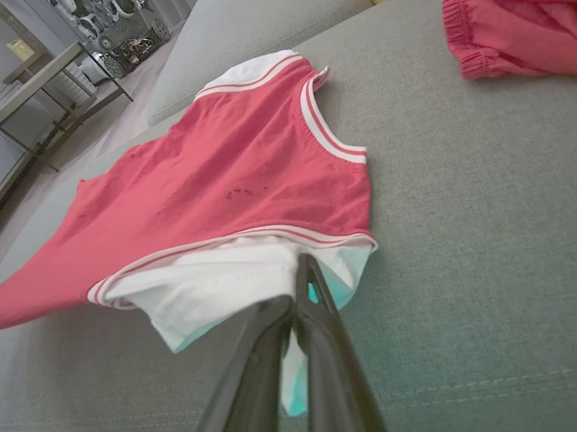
**Question:** depth of pixel (79, 318)
(in cm)
**Answer:** 31.0 cm.

**Question:** closer to camera: pixel (38, 341) or pixel (436, 385)?
**Answer:** Pixel (436, 385).

**Question:** So which is further, pixel (316, 329) or pixel (316, 41)?
**Answer:** Pixel (316, 41).

**Question:** Pick the farther one: pixel (453, 381) or pixel (269, 204).
**Answer:** Pixel (269, 204).

